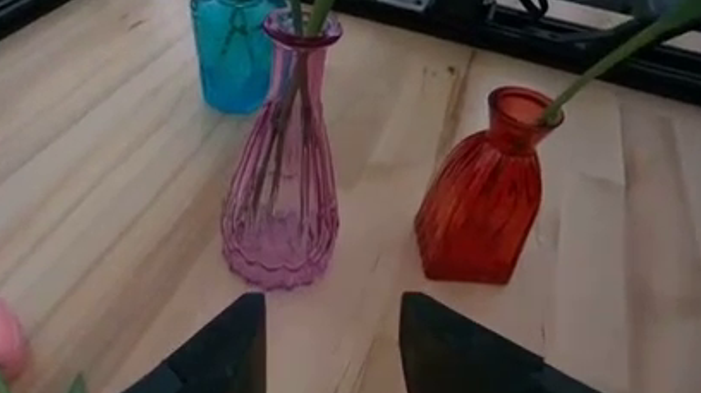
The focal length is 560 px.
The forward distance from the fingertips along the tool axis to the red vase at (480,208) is 18.9 cm.
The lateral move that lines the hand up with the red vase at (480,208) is 9.3 cm to the right.
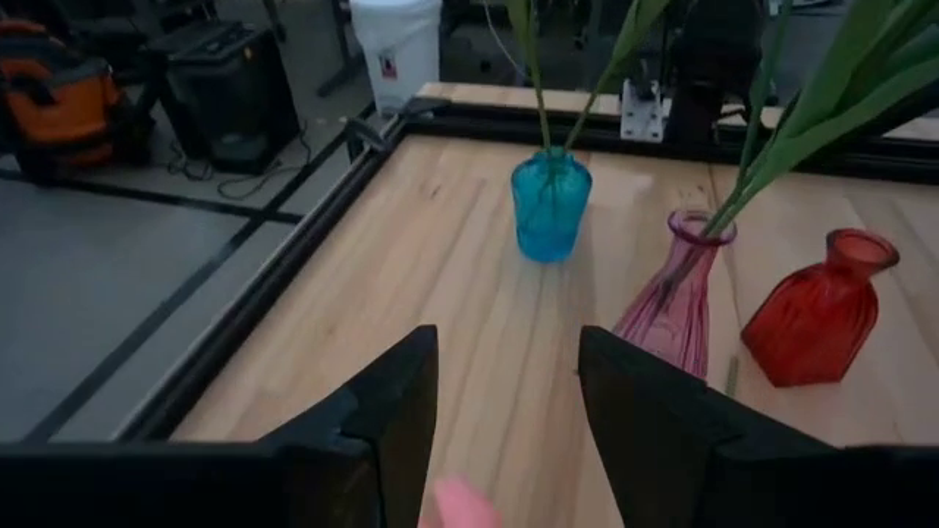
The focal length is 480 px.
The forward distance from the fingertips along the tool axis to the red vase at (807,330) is 18.5 cm.
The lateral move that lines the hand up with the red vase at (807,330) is 21.3 cm to the right.
